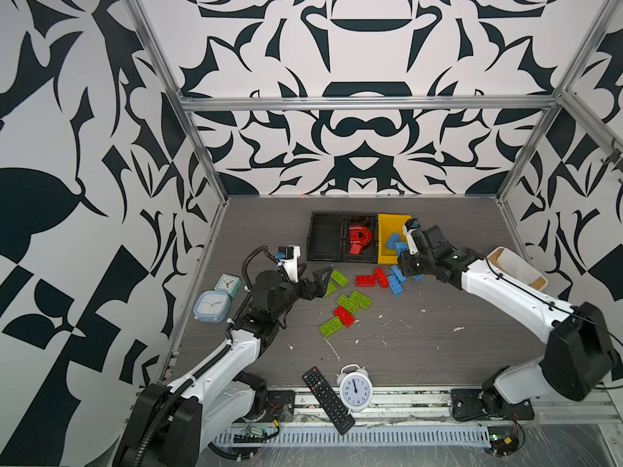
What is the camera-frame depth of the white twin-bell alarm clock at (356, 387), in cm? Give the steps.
Physical size ≈ 8.8 cm
Edges: (339, 391), (372, 383)
Size in the image = √((372 − 339)² + (391 − 383)²) = 34 px
Focal length ≈ 300 px
Depth = focal length × physical size ÷ size in the image = 300 × 8.8 ÷ 34 = 77.6 cm
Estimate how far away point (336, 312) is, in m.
0.91
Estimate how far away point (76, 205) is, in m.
0.60
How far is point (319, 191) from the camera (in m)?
1.26
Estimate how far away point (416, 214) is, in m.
1.24
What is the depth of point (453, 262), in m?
0.60
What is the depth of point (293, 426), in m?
0.72
